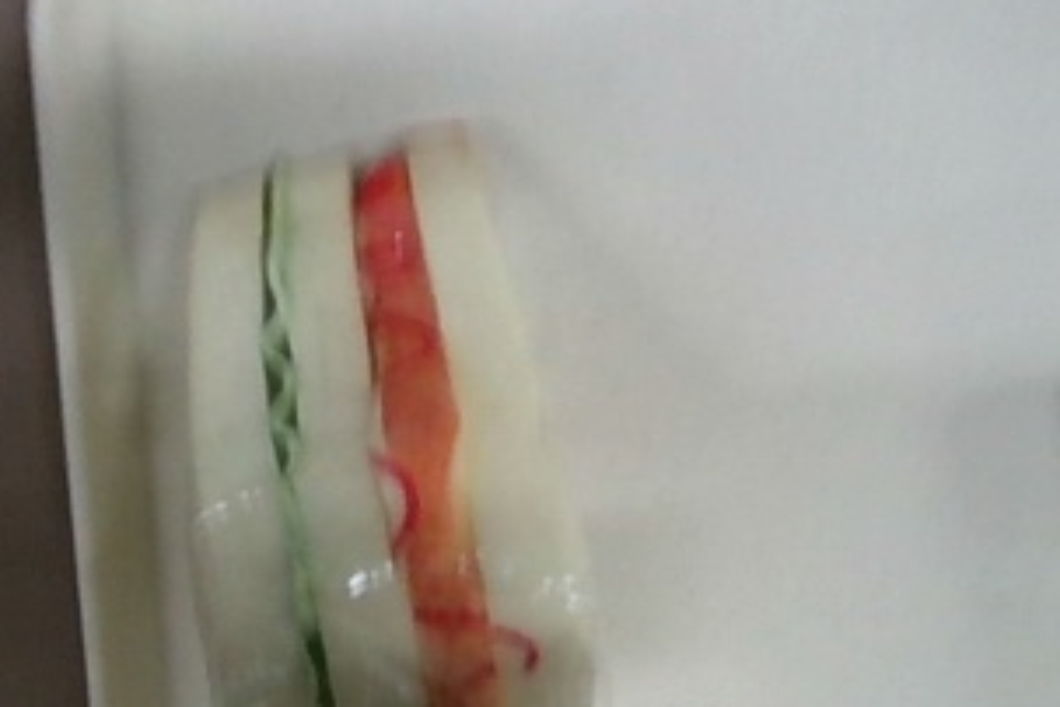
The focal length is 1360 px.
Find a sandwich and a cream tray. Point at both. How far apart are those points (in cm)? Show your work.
Sandwich: at (383, 568), depth ≈ 16.8 cm
Cream tray: at (907, 43), depth ≈ 23.7 cm
Offset in the image plane ≈ 11.4 cm
Depth offset = 23.7 − 16.8 = 6.9 cm
Straight-line distance = √(offset in the image plane² + depth offset²) = √(11.4² + 6.9²) = 13.3 cm
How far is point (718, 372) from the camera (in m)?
0.244
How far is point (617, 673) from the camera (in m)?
0.250
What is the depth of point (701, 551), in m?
0.249
